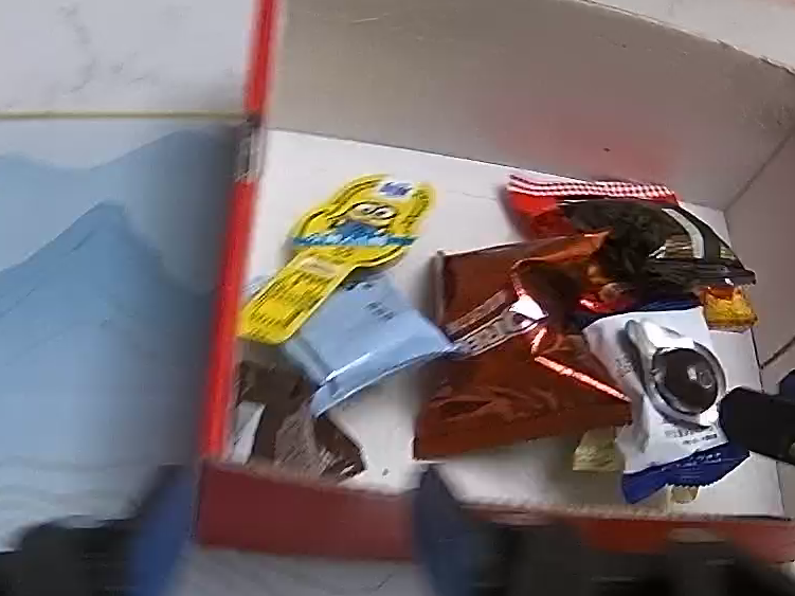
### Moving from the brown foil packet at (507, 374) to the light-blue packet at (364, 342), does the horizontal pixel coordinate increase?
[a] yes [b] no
[b]

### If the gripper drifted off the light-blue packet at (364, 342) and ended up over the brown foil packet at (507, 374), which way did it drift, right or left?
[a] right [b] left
[a]

